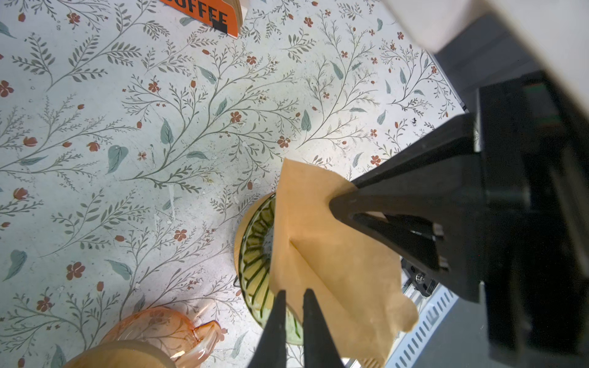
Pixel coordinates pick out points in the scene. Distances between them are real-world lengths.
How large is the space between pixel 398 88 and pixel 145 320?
505mm

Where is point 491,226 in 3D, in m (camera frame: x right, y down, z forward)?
(0.064, 0.013, 0.067)

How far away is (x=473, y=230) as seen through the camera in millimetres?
71

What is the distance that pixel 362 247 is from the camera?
0.14m

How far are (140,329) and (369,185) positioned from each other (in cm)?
28.2

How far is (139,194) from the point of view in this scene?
0.25 meters

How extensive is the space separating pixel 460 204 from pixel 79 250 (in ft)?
1.10

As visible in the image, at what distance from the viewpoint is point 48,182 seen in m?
0.23

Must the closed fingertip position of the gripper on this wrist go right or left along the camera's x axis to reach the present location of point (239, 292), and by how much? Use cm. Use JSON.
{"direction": "left", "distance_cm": 7.0}

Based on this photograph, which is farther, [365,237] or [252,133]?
[252,133]

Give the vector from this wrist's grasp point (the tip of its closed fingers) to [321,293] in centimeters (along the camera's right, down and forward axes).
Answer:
(1.6, 0.8, 2.5)

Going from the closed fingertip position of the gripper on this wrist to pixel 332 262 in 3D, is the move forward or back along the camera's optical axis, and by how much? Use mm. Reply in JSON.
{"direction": "forward", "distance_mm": 39}

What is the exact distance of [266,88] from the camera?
315 millimetres

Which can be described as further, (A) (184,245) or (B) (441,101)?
(B) (441,101)

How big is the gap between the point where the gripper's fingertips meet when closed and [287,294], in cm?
1.2

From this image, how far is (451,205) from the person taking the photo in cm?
7.0

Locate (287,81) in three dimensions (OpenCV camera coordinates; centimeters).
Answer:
(-1.2, -15.2, 32.7)

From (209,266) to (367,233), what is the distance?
0.704 feet

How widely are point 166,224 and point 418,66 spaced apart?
0.51 m

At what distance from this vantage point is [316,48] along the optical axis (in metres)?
0.35

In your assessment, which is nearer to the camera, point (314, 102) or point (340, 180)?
point (340, 180)

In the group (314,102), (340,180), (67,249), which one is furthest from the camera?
(314,102)

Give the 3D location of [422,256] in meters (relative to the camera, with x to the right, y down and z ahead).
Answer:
(0.066, 0.035, 0.106)

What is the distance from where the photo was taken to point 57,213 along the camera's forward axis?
0.22m

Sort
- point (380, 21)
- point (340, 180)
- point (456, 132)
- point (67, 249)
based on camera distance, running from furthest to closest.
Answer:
point (380, 21)
point (67, 249)
point (340, 180)
point (456, 132)

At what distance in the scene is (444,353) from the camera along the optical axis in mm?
342

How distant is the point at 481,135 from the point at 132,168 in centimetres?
31.8
